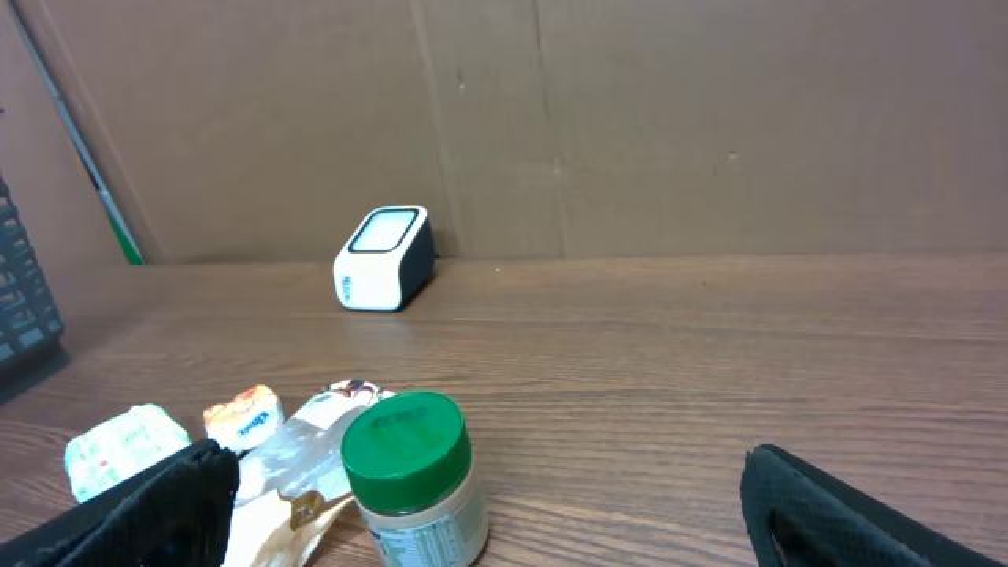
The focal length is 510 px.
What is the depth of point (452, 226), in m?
0.690
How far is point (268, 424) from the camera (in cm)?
38.8
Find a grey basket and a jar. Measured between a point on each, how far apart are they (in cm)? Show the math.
Grey basket: at (29, 315), depth ~ 54.5 cm
Jar: at (407, 449), depth ~ 25.5 cm
Offset across the image ~ 46.3 cm
Depth offset = 54.5 - 25.5 = 29.0 cm
Straight-line distance = sqrt(offset across the image**2 + depth offset**2) = sqrt(46.3**2 + 29.0**2) = 54.6 cm
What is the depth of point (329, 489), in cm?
30.2
